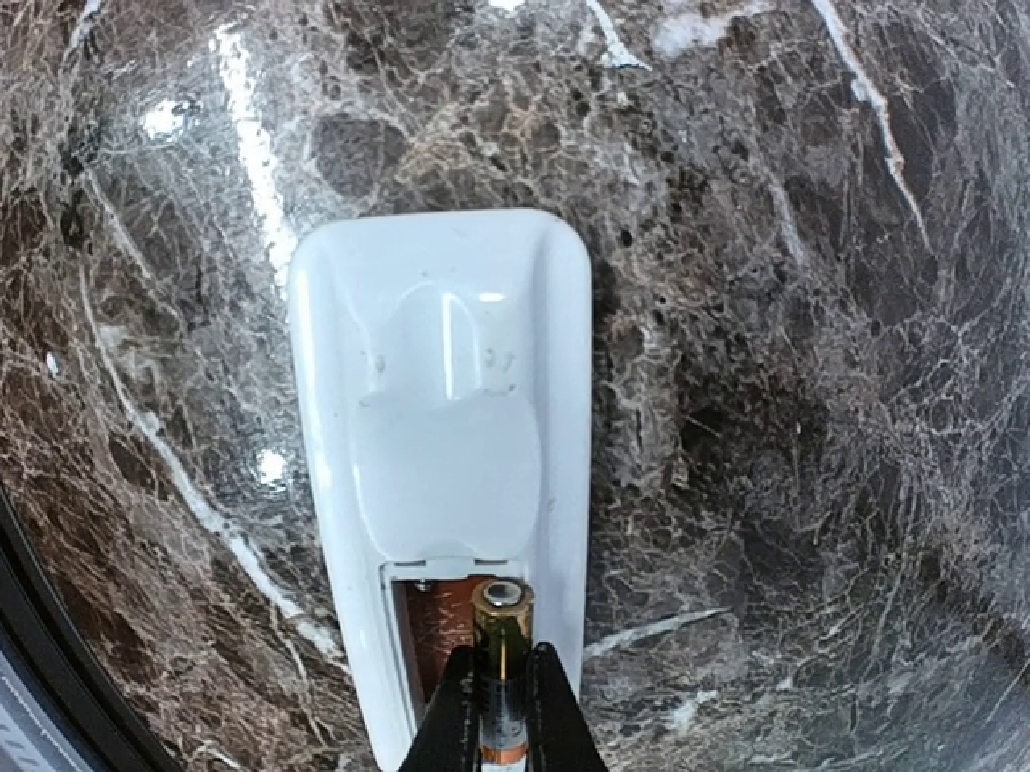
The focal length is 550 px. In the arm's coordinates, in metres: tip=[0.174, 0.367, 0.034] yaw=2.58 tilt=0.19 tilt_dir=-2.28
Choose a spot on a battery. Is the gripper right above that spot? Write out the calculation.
Battery: at (502, 602)
Going straight down, the gripper lands at: (502, 667)
Offset right in the image ~ 0.000 m
Offset up in the image ~ 0.018 m
Image right, in the arm's axes = (cos(yaw), sin(yaw)) = (cos(2.58), sin(2.58)) = (-0.846, 0.533)
Image up, in the arm's axes = (-sin(yaw), cos(yaw)) = (-0.533, -0.846)
Move = offset right * image right + offset up * image up = 0.000 * (-0.846, 0.533) + 0.018 * (-0.533, -0.846) = (-0.010, -0.015) m
Target = tip + move = (0.174, 0.367) + (-0.010, -0.015) = (0.164, 0.352) m
Length of the move = sqrt((-0.010)**2 + (-0.015)**2) = 0.018 m
Lined up (within 0.02 m)? 0.018 < 0.02, so yes
